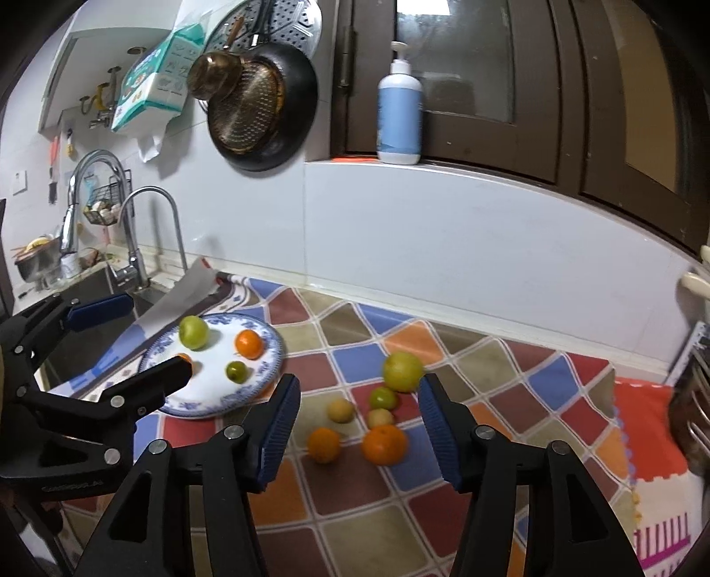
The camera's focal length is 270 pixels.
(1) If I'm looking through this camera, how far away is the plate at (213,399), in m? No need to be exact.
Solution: 0.27 m
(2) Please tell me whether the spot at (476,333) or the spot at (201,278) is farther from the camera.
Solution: the spot at (201,278)
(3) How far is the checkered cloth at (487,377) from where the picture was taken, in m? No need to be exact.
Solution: 0.33 m
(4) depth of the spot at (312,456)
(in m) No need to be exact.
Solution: 0.22 m
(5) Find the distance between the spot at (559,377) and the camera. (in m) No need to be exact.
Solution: 0.30 m
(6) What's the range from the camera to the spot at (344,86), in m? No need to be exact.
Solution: 0.34 m
